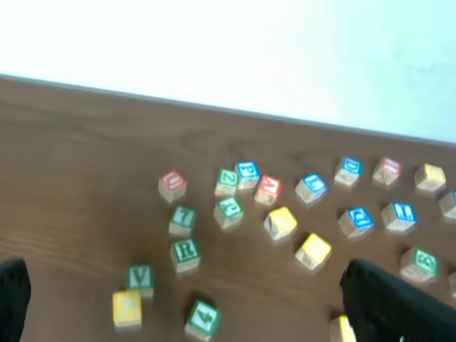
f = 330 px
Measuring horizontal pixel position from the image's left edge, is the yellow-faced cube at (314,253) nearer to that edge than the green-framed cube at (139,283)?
no

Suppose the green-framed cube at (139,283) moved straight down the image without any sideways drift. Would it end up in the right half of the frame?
no

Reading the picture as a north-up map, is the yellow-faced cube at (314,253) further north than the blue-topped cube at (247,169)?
no

